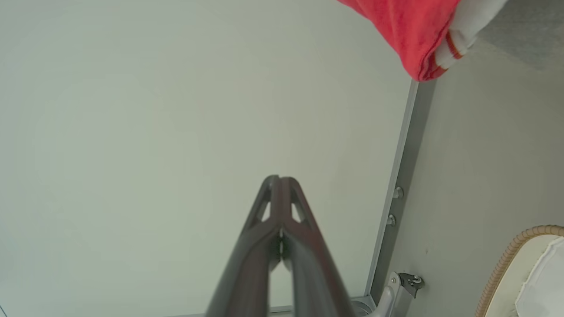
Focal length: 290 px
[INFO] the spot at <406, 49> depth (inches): 6.8
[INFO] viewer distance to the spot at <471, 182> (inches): 26.2
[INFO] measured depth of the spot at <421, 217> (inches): 33.8
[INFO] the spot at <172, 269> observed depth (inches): 34.5
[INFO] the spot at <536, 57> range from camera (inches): 20.3
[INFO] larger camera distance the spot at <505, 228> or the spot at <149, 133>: spot at <149, 133>
